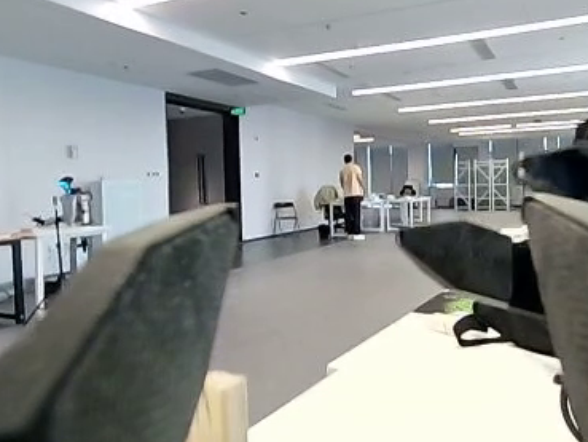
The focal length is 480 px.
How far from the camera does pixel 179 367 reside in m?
0.078

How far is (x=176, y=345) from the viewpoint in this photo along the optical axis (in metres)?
0.077

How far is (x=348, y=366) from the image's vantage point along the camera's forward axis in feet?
2.780

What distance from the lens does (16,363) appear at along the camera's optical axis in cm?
5.9

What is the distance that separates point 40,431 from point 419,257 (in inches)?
4.99

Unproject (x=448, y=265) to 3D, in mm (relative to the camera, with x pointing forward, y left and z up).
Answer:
(157, -52, -15)

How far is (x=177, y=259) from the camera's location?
0.252ft

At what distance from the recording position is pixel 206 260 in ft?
0.284

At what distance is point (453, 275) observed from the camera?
15.7cm

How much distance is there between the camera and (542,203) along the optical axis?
0.087 metres

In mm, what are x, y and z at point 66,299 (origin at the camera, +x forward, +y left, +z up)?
(66, 28, -10)

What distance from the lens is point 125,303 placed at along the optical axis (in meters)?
0.065

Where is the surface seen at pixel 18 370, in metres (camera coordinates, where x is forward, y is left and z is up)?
(0.058, 0.030, -0.016)
